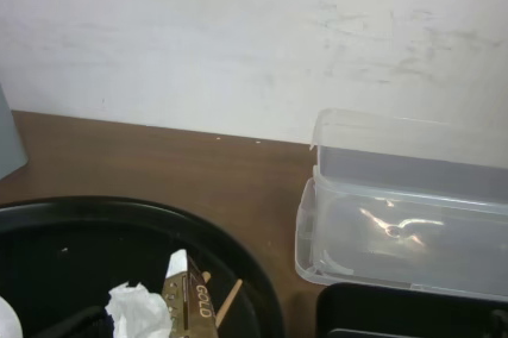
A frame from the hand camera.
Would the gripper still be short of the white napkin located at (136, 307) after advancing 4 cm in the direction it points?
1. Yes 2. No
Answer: 1
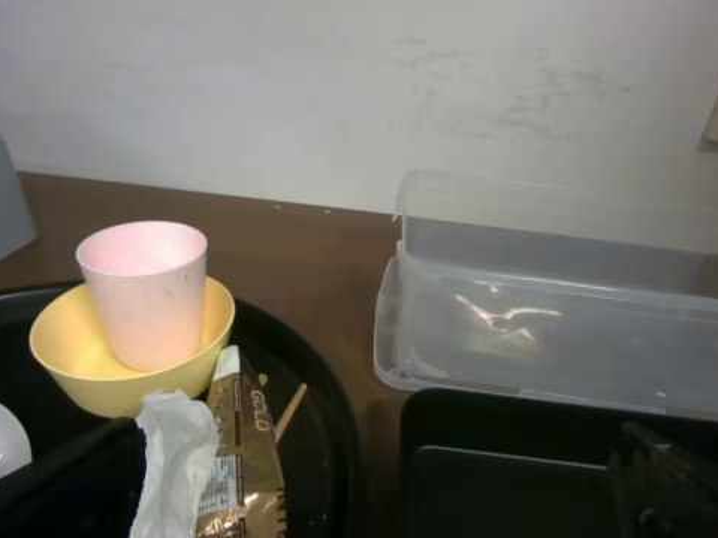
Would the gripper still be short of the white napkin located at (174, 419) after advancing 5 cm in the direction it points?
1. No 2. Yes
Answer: 2
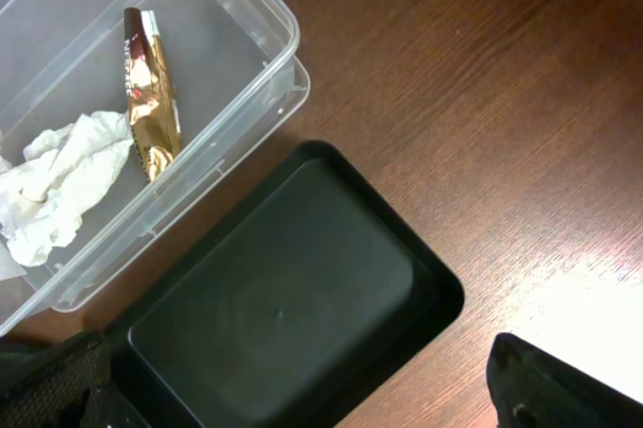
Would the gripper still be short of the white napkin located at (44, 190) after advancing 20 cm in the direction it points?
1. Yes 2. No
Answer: 1
